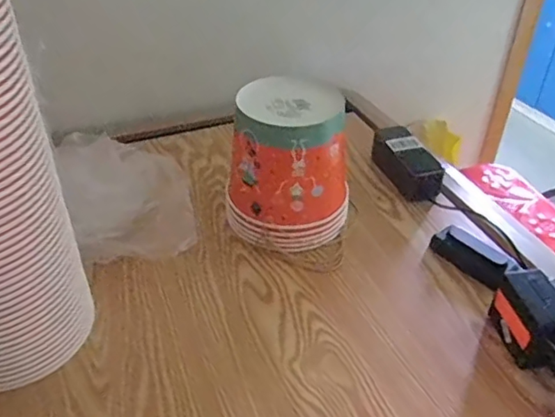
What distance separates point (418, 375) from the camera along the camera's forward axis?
21.96 inches

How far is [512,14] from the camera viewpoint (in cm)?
126.8

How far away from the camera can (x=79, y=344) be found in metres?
0.570

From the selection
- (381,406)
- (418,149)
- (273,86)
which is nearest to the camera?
(381,406)

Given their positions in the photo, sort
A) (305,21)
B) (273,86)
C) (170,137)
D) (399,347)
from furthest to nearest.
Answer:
(305,21), (170,137), (273,86), (399,347)

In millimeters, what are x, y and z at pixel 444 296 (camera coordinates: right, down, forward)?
(197, 103, 643)

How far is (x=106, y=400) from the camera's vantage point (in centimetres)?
52.7

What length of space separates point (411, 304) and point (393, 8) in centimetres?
81.5

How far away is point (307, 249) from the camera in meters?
0.690

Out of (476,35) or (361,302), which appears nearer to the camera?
(361,302)

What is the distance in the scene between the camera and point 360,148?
870mm

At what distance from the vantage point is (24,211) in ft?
1.594

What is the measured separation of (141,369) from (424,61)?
3.233 ft

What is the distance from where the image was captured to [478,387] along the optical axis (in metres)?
0.547

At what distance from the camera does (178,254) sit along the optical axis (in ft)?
2.203

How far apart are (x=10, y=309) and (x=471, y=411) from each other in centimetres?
44.6

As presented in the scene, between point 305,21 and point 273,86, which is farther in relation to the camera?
point 305,21

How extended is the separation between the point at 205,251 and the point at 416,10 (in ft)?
2.759

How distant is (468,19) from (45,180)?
1.066 m

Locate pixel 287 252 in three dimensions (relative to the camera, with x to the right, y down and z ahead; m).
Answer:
(0.012, 0.055, 0.684)

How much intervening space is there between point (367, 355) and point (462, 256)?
7.36 inches

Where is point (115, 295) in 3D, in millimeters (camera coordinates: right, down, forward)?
(-182, 98, 627)

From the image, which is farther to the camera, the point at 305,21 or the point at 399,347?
the point at 305,21
